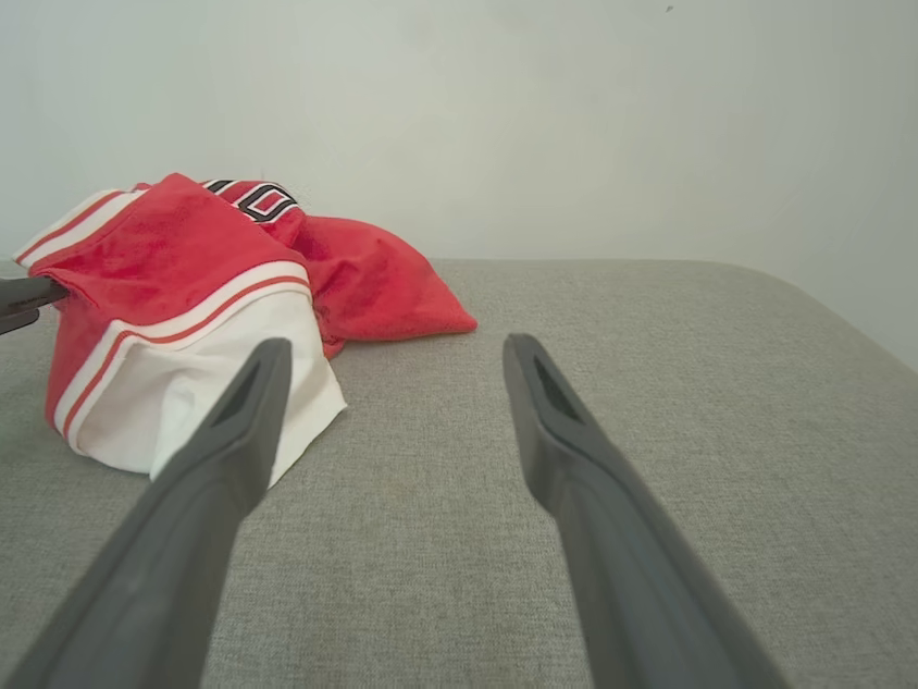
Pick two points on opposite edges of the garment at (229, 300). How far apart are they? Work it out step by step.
Actual size ≈ 18.8 cm
Endpoints: (60, 432), (335, 219)
Size in pixels = √((335 - 60)² + (432 - 219)²) = 348 px
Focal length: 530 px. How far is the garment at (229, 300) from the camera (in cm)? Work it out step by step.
Distance = focal length · actual size / size in pixels = 530 · 18.8 / 348 = 28.6 cm
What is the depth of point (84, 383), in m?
0.225
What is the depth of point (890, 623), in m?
0.189
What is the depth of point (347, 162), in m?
0.587
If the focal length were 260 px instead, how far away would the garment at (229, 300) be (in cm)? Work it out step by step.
Distance = focal length · actual size / size in pixels = 260 · 18.8 / 348 = 14.0 cm
